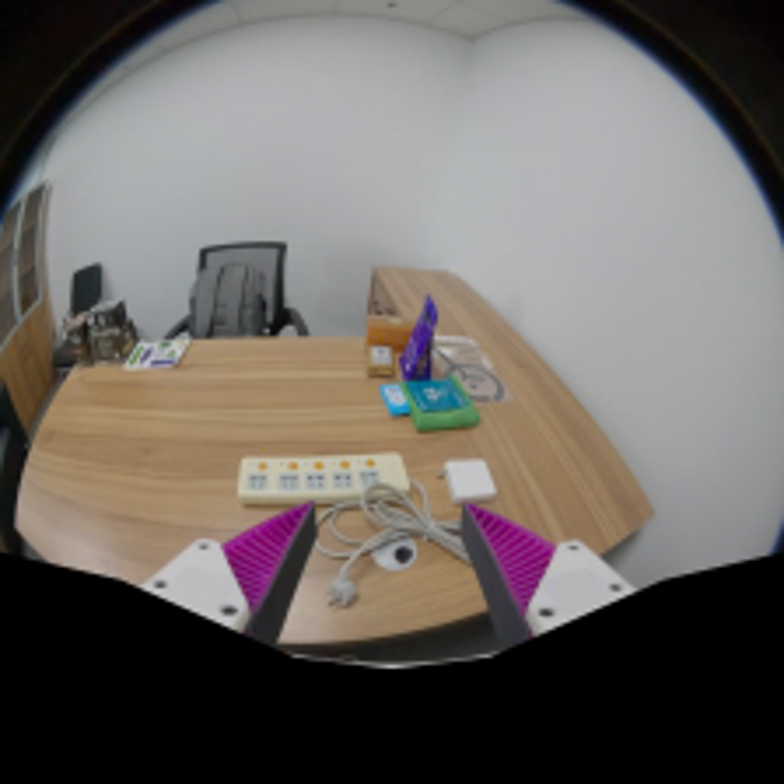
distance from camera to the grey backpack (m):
1.03
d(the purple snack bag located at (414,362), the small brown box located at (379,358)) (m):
0.09
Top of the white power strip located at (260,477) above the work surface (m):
0.03
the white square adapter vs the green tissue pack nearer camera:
white square adapter
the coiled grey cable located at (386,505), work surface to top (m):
0.03
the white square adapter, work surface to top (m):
0.03
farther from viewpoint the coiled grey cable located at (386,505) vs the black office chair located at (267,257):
black office chair
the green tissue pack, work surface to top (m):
0.03
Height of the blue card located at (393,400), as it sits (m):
0.02
